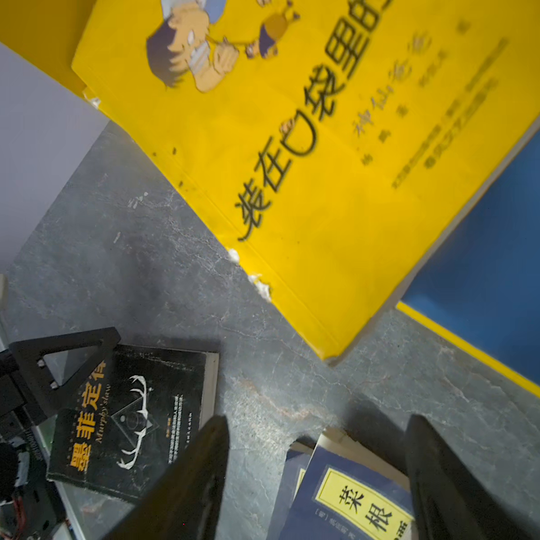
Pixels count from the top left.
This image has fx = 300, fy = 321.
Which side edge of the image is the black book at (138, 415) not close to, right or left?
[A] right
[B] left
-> [A]
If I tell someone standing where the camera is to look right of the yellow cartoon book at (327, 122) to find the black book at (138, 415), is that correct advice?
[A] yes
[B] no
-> [B]
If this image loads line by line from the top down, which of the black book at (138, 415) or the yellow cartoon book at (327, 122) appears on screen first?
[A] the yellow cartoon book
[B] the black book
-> [A]
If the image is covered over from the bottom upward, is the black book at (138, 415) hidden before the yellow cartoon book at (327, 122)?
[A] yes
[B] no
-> [A]
